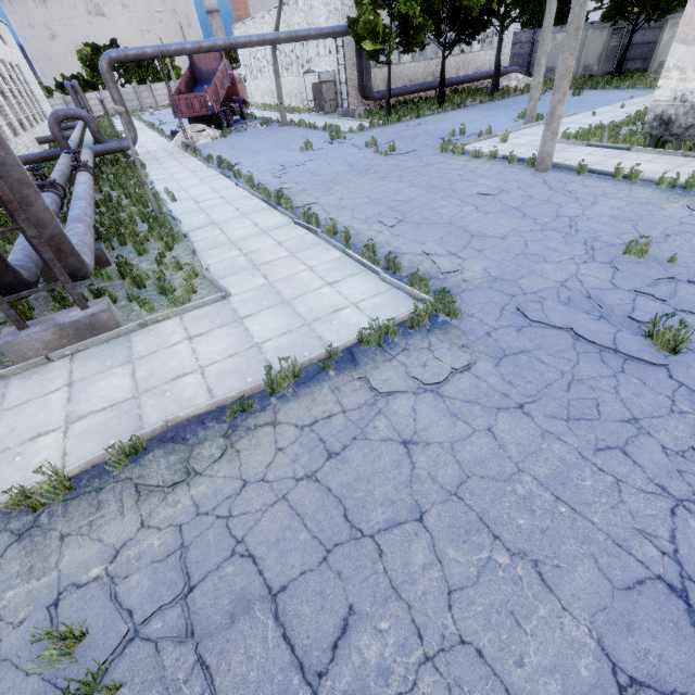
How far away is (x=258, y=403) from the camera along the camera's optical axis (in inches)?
199

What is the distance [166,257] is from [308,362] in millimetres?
6590

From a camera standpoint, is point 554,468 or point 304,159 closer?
point 554,468

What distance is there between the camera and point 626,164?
11.5 m

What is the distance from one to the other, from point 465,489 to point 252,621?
239 cm

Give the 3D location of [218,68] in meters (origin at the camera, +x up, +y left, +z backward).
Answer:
(22.53, 10.41, -28.11)

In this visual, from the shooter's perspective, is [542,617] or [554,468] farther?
[554,468]

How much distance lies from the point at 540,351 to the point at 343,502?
367 cm

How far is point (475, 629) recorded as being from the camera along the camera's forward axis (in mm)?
2863

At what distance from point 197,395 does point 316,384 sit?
185 cm

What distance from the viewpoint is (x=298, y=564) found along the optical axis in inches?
133

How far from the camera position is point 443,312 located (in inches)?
245

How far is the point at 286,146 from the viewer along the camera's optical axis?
20.8 meters

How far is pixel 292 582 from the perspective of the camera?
327 centimetres

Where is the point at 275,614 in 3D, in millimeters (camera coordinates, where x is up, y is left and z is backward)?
(-2372, 643, -3092)

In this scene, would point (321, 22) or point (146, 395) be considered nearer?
point (146, 395)

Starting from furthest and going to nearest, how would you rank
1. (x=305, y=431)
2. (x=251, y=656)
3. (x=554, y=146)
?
(x=554, y=146), (x=305, y=431), (x=251, y=656)

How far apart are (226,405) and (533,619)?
166 inches

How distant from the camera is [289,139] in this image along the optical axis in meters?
22.5

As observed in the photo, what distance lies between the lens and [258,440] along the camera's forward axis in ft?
14.9

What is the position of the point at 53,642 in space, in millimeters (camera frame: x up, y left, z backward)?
(-2631, 2622, -3102)

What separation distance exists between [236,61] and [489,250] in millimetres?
90178

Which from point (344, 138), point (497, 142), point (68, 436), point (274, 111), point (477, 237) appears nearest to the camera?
point (68, 436)
